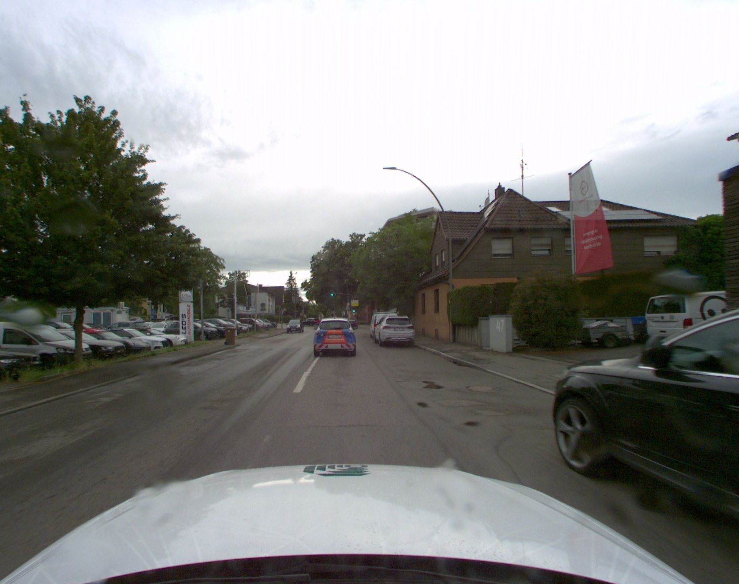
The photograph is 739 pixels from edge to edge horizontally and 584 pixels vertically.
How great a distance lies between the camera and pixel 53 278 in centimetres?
1061

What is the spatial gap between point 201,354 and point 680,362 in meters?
17.3

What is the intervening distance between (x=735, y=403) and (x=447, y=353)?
13.8 m

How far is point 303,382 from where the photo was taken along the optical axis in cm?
899

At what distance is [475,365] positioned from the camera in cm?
1273

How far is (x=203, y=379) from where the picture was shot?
1009cm

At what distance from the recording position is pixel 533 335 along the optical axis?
53.3 ft

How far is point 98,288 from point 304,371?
26.2 feet

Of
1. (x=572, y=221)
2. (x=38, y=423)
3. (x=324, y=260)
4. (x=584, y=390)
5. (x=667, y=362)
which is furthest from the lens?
(x=324, y=260)

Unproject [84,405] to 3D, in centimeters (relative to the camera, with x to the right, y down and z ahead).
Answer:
(-562, 220, 711)

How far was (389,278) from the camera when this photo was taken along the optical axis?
106ft

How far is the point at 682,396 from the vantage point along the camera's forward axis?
2971 mm

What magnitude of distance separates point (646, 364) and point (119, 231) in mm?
13666

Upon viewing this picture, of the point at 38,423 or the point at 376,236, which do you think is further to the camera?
the point at 376,236

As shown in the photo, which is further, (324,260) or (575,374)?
(324,260)

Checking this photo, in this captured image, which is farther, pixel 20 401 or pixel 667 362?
pixel 20 401

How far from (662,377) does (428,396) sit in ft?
15.3

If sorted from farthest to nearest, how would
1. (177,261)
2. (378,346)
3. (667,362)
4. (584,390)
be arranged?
(378,346), (177,261), (584,390), (667,362)

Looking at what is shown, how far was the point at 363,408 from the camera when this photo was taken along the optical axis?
649cm

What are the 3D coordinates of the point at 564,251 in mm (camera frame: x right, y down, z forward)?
(10966, -2190, 23806)

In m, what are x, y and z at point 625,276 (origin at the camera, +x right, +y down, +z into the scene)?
(14.40, -0.78, 24.01)

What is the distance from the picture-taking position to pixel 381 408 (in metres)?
6.48

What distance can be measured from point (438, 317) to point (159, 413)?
67.8 feet
